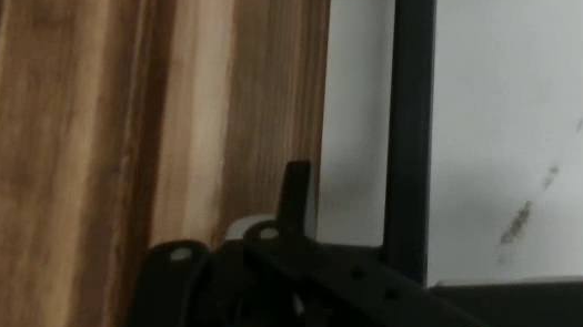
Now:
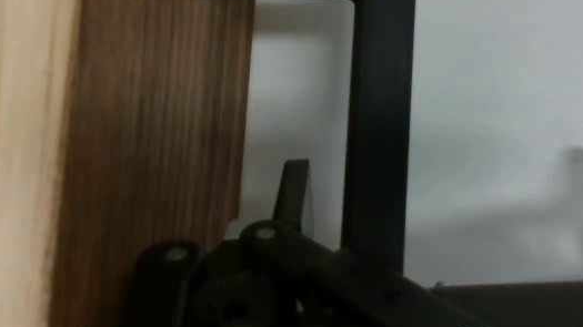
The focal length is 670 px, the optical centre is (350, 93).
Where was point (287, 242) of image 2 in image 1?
on the gripper
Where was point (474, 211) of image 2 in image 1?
out of view
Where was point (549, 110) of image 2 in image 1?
out of view
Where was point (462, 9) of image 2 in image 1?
out of view
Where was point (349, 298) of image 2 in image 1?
on the gripper
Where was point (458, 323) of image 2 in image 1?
on the gripper
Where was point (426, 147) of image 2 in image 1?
out of view
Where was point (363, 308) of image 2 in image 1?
on the gripper
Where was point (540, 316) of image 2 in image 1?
on the gripper
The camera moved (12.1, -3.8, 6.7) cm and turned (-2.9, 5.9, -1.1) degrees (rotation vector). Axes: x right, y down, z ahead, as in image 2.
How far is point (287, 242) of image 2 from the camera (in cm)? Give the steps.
In image 1: it moves with the camera, so can't triangulate
Depth ≈ 13.0 cm
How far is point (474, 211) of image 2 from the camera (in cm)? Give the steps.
In image 1: out of view, so can't triangulate
Depth ≈ 21.2 cm
